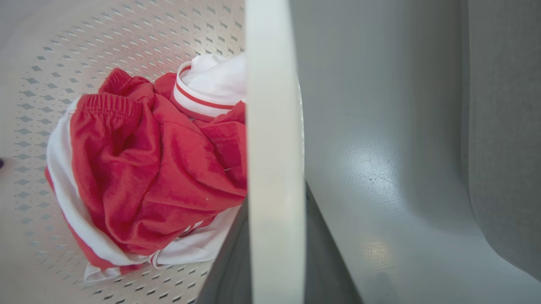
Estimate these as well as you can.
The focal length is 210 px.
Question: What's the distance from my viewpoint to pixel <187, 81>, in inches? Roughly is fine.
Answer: ~7 in

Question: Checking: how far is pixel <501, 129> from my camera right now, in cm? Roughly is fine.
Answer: ~18 cm

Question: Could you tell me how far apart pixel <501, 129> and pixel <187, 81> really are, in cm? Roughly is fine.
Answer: ~28 cm

